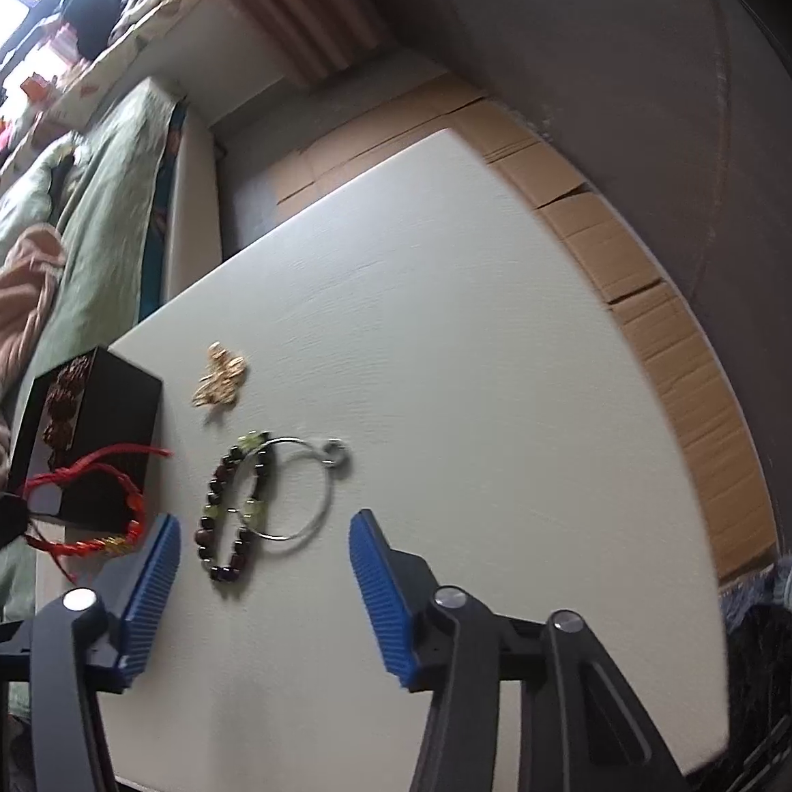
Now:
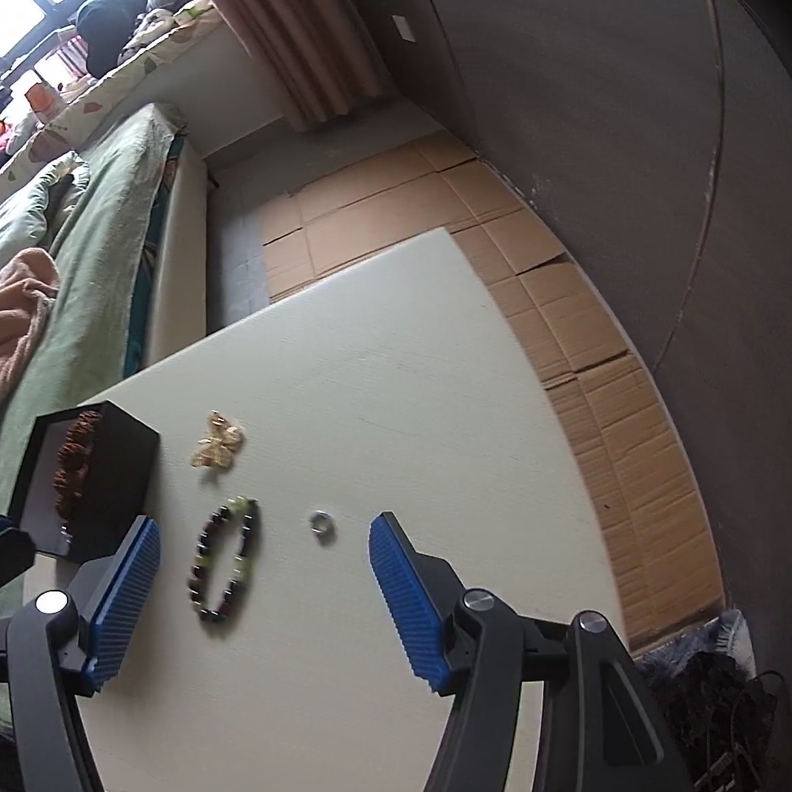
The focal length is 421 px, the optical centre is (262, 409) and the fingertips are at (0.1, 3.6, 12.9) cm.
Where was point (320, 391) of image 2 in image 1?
[325, 307]
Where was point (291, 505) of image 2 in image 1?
[302, 435]
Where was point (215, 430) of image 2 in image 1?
[217, 365]
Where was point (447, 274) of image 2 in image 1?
[454, 173]
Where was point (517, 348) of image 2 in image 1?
[542, 239]
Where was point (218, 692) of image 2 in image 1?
[232, 661]
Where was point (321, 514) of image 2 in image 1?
[334, 443]
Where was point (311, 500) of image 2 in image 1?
[323, 427]
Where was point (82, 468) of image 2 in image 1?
[72, 418]
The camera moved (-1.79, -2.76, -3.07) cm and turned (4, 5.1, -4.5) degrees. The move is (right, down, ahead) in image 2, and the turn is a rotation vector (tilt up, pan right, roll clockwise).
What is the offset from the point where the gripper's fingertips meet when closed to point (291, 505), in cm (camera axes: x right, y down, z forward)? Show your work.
Same point in image 1: (302, 435)
Lens distortion: small
Corrected for the turn = (302, 435) rotated by (-4, -5.1, 4.5) degrees = (261, 466)
Disparity in y = 466 − 505 = -39 px
Pixels from centre = 466 − 409 = 57 px
Depth = (focal length × move down − pixels from centre × move ahead) / disparity = (421 × (-2.76) − 57 × (-3.07)) / (-39) = (-1161.96 − (-174.99)) / (-39) = -986.97 / (-39) = 25.3 cm
Right of the camera = (x − centre x) × depth / focal length = (291 − 262) × 25.3 / 421 = 1.7 cm
Down from the camera = (y − centre y) × depth / focal length = (505 − 409) × 25.3 / 421 = 5.8 cm
From the fingertips = (right, down, depth) − fingertips = (1.7, 5.8, 25.3) − (0.1, 3.6, 12.9) = (1.6, 2.2, 12.4) cm
Between the fingers? no
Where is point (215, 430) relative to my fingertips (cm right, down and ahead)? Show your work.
Same point in image 1: (217, 365)
Lens distortion: small
Corrected for the turn = (217, 365) rotated by (-4, -5.1, 4.5) degrees = (181, 389)
Disparity in y = 389 − 430 = -41 px
Pixels from centre = 389 − 409 = -20 px
Depth = (focal length × move down − pixels from centre × move ahead) / disparity = (421 × (-2.76) − (-20) × (-3.07)) / (-41) = (-1161.96 − 61.4) / (-41) = -1223.36 / (-41) = 29.8 cm
Right of the camera = (x − centre x) × depth / focal length = (215 − 262) × 29.8 / 421 = -3.3 cm
Down from the camera = (y − centre y) × depth / focal length = (430 − 409) × 29.8 / 421 = 1.5 cm
From the fingertips = (right, down, depth) − fingertips = (-3.3, 1.5, 29.8) − (0.1, 3.6, 12.9) = (-3.4, -2.1, 16.9) cm
Between the fingers? no
